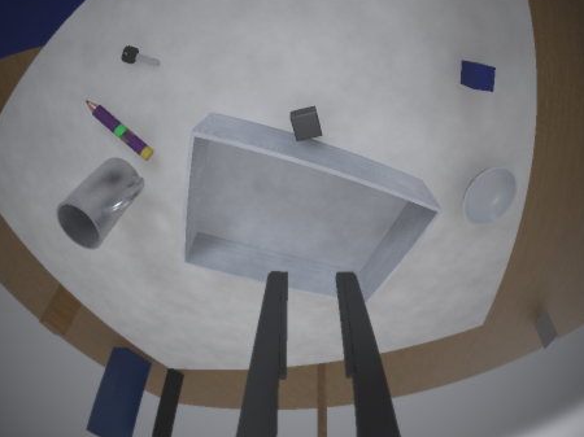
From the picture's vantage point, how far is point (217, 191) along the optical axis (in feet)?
1.00

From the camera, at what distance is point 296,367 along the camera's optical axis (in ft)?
7.72

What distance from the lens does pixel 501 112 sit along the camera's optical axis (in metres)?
0.22

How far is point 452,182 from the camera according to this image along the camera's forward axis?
28.7 cm

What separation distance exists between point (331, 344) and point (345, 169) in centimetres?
45.1

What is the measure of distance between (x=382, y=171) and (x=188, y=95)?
21.1 centimetres

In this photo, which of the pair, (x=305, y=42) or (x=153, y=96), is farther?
(x=153, y=96)

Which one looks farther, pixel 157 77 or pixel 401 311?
pixel 401 311

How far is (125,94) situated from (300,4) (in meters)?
0.20

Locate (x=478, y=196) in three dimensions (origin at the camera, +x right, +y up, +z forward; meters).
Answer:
(0.245, 0.031, 0.291)

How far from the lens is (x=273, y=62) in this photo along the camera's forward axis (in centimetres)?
21.8

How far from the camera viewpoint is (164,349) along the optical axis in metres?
0.63

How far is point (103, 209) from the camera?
22.4 cm

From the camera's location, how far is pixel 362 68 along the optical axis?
0.22 meters

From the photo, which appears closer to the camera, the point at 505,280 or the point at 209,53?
the point at 209,53

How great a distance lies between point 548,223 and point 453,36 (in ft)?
5.92

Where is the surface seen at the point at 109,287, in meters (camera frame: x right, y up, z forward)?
(-0.381, -0.140, 0.452)
